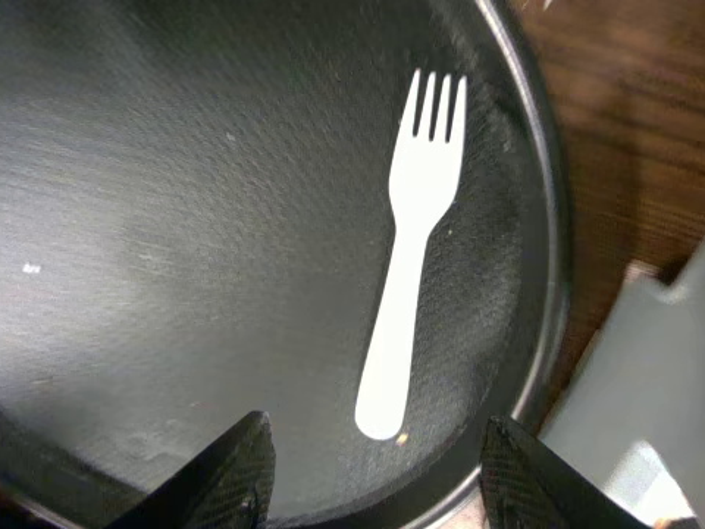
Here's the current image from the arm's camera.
The spot at 129,340 sits 253 mm from the camera.
Of the pair the spot at 344,363 and the spot at 536,191, the one farther out is the spot at 344,363.
In the depth comparison of the spot at 28,297 and the spot at 154,116, the closer one is the spot at 154,116.
